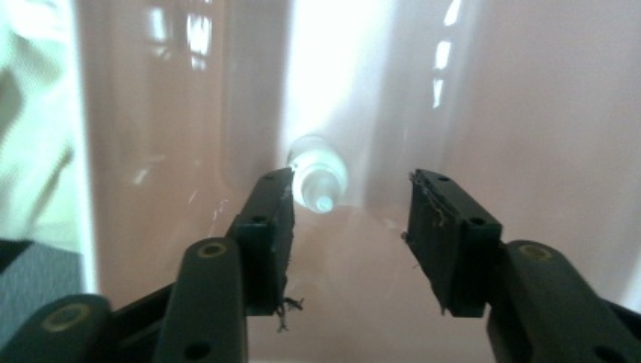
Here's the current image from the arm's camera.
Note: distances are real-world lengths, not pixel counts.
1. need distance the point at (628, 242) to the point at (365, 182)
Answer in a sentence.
The actual distance between the point at (628, 242) and the point at (365, 182) is close to 21.2 centimeters.
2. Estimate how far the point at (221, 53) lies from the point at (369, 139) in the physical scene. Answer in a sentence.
The Euclidean distance from the point at (369, 139) to the point at (221, 53) measures 10.2 centimeters.
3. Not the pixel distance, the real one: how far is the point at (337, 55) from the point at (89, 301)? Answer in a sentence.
Measured point to point, the point at (337, 55) and the point at (89, 301) are 17.3 centimeters apart.
